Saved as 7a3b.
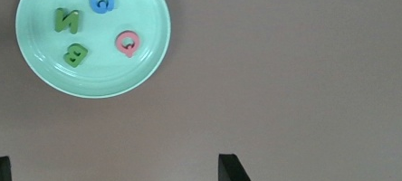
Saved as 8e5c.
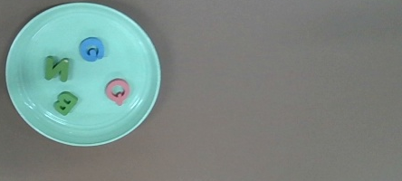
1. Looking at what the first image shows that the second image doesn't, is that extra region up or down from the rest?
Down.
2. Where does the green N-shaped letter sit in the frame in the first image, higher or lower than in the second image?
Higher.
